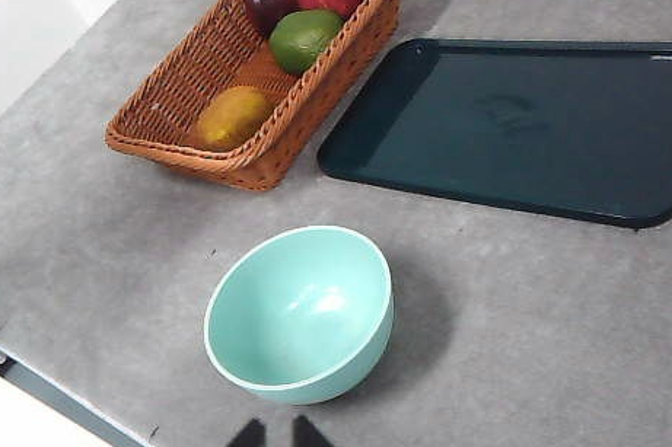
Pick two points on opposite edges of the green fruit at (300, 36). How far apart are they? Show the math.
Physical size ≈ 6.2 cm
Edge pixels: (277, 65), (324, 9)
Apparent size = √((324 − 277)² + (65 − 9)²) = 73 px
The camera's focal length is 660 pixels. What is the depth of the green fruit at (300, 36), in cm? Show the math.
Distance from the camera = focal length × physical size / apparent size = 660 × 6.2 / 73 = 56.1 cm
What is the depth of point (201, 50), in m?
0.644
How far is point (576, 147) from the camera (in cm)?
44.3
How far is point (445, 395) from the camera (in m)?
0.379
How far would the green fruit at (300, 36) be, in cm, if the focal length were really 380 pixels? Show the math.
Distance from the camera = focal length × physical size / apparent size = 380 × 6.2 / 73 = 32.3 cm
